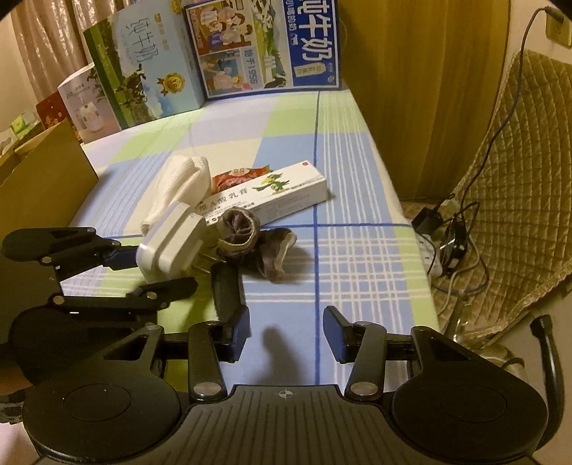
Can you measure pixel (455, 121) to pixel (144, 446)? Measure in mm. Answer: 823
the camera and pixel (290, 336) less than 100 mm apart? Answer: no
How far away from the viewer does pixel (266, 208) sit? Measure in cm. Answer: 23.9
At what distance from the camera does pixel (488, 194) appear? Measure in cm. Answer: 52.6
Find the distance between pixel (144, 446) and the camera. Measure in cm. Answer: 3.5
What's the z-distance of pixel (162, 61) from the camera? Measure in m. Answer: 0.379
